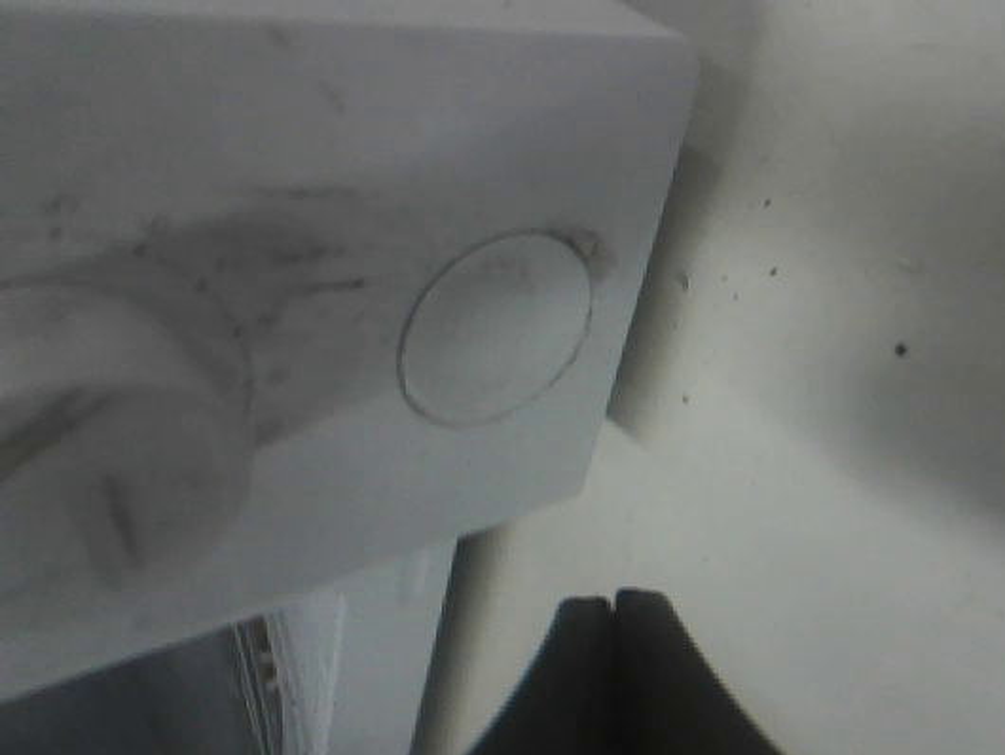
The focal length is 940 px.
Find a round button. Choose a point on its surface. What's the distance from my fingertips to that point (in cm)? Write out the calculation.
Where the fingertips would meet: at (607, 665), depth ≈ 12.0 cm
Round button: at (499, 323), depth ≈ 14.4 cm
Forward = object depth − fingertip depth = 14.4 − 12.0 = 2.4 cm
Right of the fingertips ≈ -1.6 cm
Down from the fingertips ≈ -4.6 cm
Total distance = √(forward² + right² + down²) = √(2.4² + (-1.6)² + (-4.6)²) = 5.4 cm
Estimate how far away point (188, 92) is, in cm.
9.7
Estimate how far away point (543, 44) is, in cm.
12.1
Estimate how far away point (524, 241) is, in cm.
13.7
